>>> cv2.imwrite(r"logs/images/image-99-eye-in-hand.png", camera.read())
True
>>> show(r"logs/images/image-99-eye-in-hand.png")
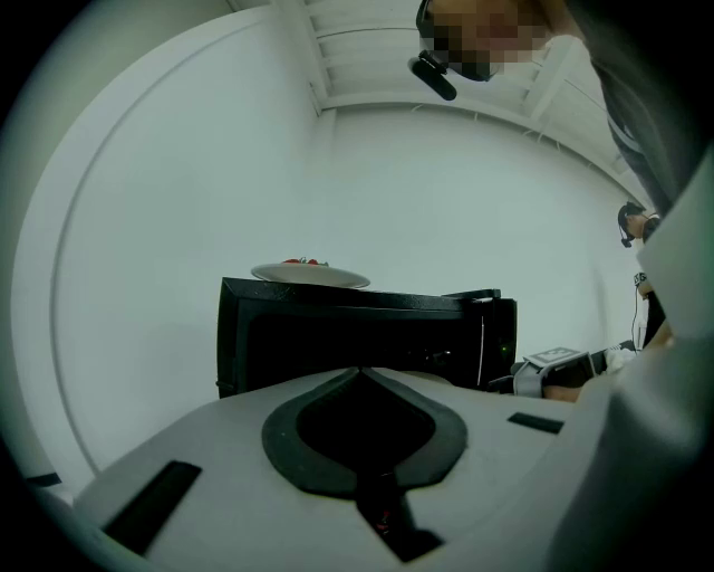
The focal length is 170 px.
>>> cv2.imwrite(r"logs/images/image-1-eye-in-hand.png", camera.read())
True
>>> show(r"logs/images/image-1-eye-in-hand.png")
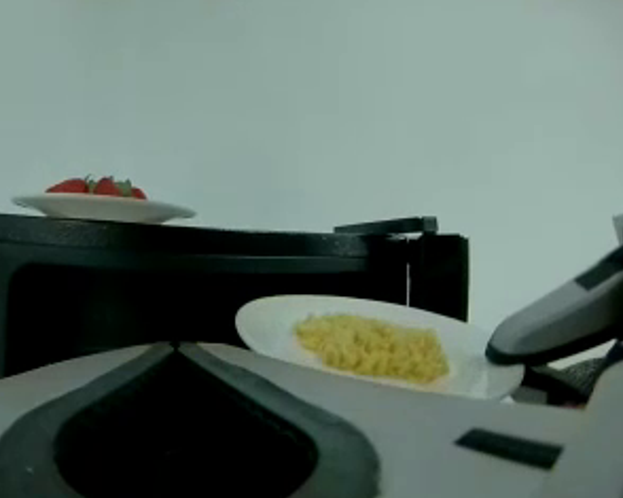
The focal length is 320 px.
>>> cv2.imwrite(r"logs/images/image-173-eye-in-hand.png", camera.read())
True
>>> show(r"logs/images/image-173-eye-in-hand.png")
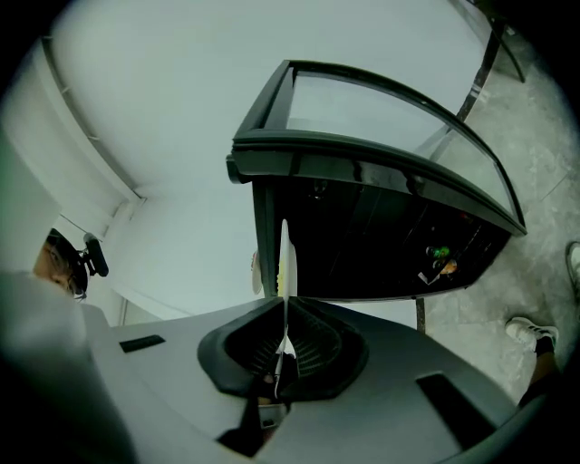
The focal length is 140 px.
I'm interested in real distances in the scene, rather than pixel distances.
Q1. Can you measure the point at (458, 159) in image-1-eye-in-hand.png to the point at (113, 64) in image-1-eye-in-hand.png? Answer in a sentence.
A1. I'd say 115.5 centimetres.

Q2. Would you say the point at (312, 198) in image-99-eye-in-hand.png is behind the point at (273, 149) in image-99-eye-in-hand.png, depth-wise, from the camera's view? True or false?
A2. true

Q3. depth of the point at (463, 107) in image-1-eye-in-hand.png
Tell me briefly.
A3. Depth: 102.2 centimetres.

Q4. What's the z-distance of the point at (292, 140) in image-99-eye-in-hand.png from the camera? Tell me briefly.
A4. Looks like 82.5 centimetres.

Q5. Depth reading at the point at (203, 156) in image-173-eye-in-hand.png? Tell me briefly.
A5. Estimated at 78.0 centimetres.

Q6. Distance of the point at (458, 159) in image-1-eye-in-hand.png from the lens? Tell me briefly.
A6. 102.9 centimetres, roughly.

